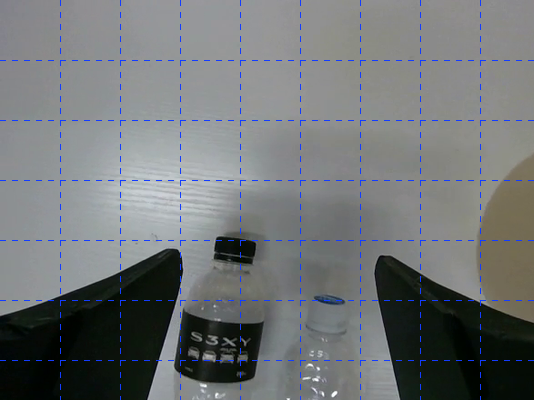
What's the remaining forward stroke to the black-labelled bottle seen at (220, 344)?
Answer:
0.8 cm
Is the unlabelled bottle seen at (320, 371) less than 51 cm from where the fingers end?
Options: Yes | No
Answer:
Yes
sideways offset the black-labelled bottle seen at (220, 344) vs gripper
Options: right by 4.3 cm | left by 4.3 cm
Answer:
left by 4.3 cm
